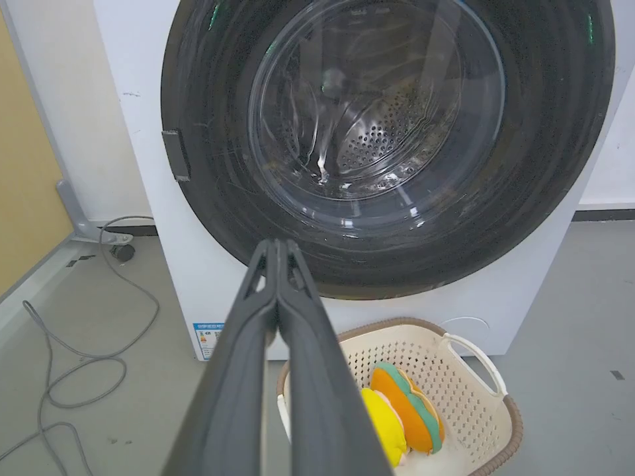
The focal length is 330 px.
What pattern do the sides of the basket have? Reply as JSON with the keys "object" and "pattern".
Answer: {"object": "basket", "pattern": "rows of small holes"}
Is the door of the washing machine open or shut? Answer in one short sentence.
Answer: The washing machine door is shut.
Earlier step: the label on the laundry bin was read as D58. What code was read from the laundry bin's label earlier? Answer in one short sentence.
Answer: The code read from the label was D58.
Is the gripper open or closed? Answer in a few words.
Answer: It looks closed.
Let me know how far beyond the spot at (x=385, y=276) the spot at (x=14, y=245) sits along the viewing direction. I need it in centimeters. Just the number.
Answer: 27.8
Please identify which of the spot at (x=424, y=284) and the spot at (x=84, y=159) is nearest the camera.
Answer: spot at (x=424, y=284)
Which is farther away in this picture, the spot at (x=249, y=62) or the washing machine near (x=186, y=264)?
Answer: washing machine near (x=186, y=264)
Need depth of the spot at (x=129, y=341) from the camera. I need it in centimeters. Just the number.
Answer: 72.8
